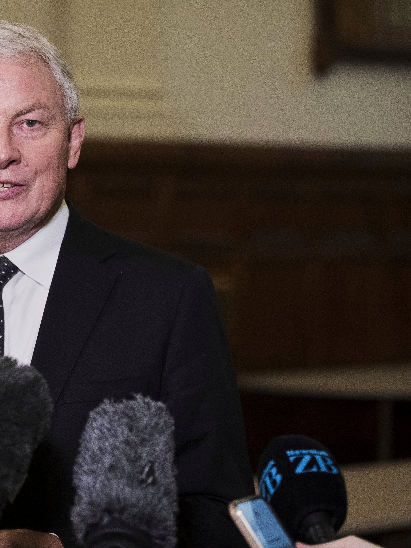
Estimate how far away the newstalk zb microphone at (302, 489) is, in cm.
280.6
